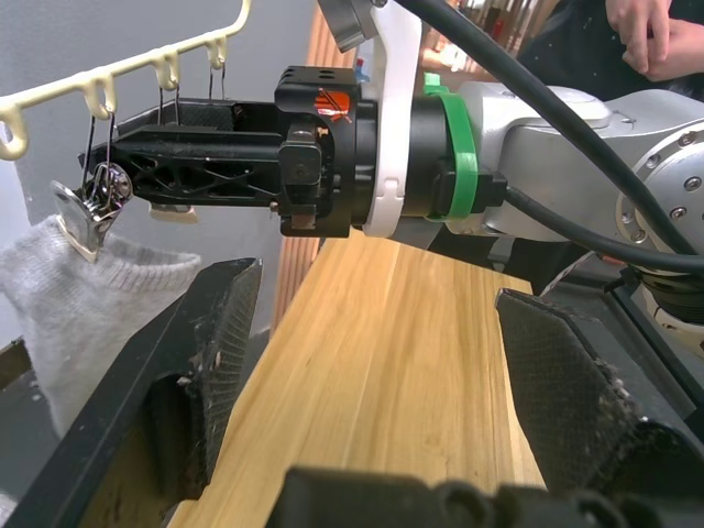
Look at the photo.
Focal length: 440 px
Compute the norm of the vector from the point at (134, 144) to the point at (166, 196). (Unit: mm) No need to be exact. -> 18 mm
need distance the point at (431, 388) to the point at (525, 138)
(Unit: mm) No need to be exact. -> 233 mm
In this picture, how far from the camera is the point at (166, 196)? (Unit: mm) No need to be exact. -> 140 mm
Is the camera more than 80 mm away from the point at (307, 123)? Write 1 for yes and 0 for no. -> 1
Need depth of the point at (639, 403) from the camera. (Unit: mm) No need to be exact. -> 62 mm
How far does the point at (134, 144) lie from the point of view of this shot? (Unit: mm) No need to be exact. -> 131 mm
what depth is the point at (525, 138) at
(Unit: mm) No need to be exact. -> 150 mm
Given the point at (431, 388) and the point at (327, 283), return the one farther from the camera. -> the point at (327, 283)
